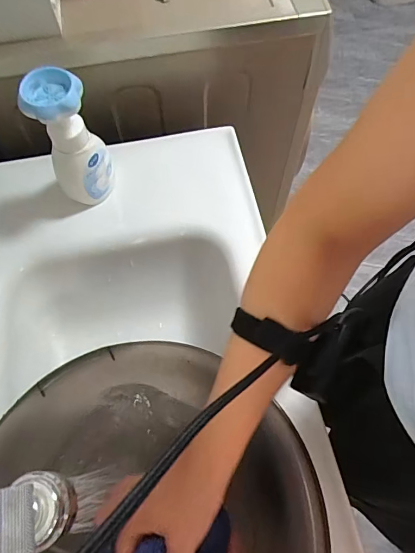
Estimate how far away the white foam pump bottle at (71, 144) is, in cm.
53.3
